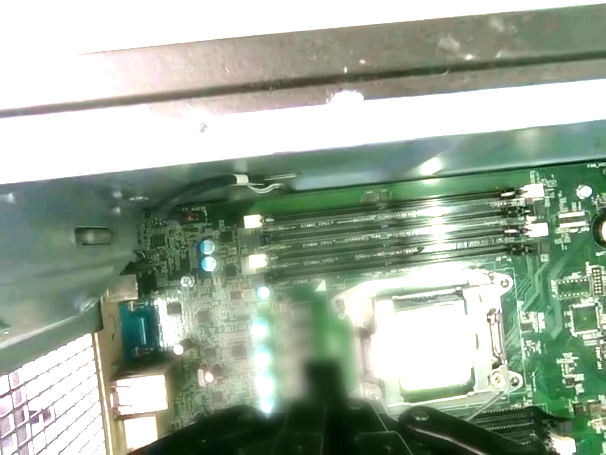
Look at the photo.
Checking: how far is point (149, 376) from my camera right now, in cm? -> 17.7 cm
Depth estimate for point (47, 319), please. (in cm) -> 12.1 cm
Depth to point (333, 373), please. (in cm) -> 13.6 cm
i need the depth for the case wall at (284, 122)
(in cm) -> 5.9 cm
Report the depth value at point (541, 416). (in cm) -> 20.5 cm
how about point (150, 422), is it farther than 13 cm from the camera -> Yes
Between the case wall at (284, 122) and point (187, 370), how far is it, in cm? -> 18.4 cm
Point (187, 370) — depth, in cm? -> 20.6 cm
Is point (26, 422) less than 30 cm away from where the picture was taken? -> Yes
